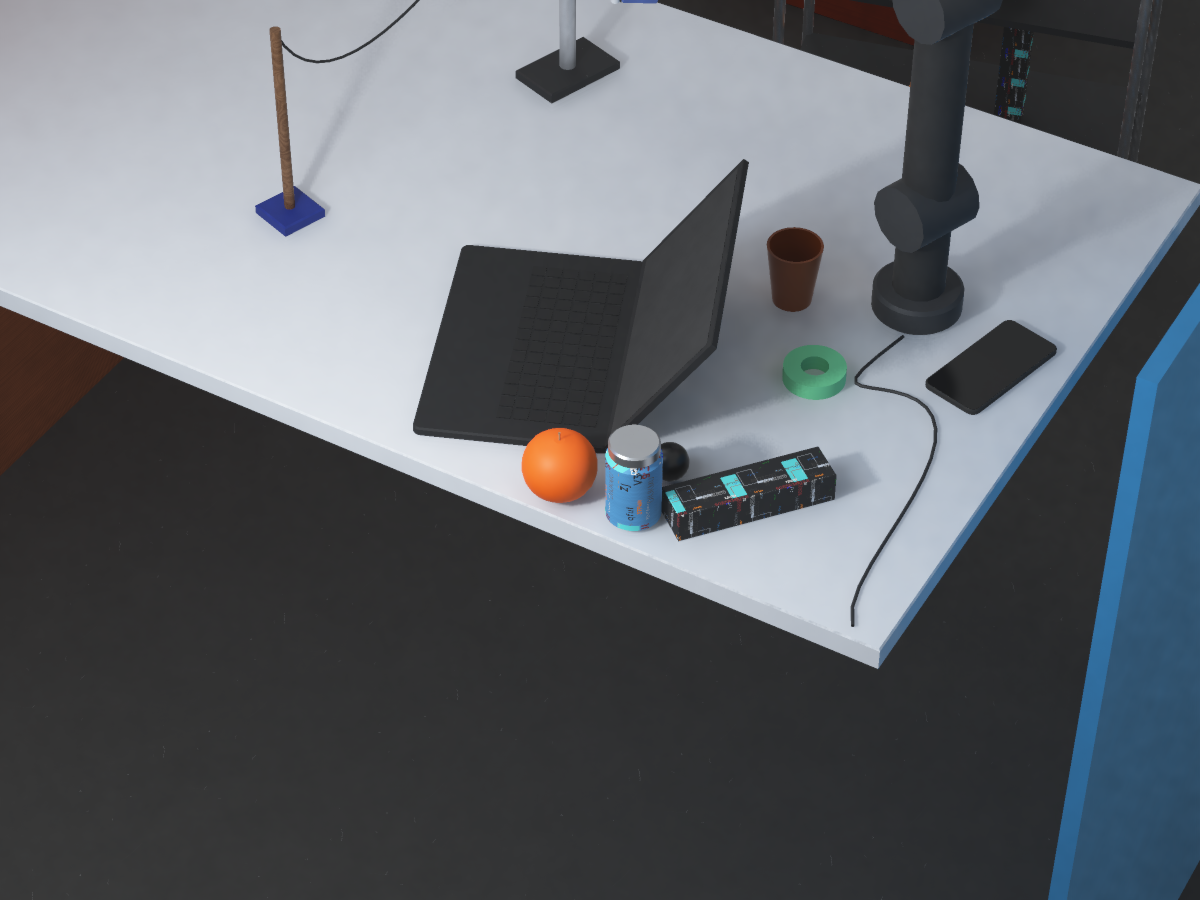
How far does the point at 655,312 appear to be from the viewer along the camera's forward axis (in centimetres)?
339.8

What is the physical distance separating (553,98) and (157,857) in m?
1.106

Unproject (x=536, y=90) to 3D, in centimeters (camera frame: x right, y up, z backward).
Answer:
(-8.0, 45.1, -379.2)

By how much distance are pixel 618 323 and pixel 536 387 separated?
14.3cm

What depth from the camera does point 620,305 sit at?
3.481 metres

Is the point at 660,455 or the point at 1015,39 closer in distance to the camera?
the point at 660,455

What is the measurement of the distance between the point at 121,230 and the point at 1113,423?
1651mm

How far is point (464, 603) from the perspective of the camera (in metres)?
4.256

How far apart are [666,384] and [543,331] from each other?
256 millimetres

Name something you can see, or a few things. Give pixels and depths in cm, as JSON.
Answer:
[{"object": "laptop", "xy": [578, 332], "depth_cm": 344.5}]

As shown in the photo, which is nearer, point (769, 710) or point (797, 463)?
point (797, 463)

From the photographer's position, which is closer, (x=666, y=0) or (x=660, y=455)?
(x=660, y=455)

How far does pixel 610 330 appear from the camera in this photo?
11.312ft

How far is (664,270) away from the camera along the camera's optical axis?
135.81 inches

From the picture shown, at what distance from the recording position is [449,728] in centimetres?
408.6

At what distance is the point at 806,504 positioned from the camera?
325.4 cm

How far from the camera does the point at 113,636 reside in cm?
420.7

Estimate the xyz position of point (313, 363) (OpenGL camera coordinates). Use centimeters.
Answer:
(-32.4, 9.8, -342.4)
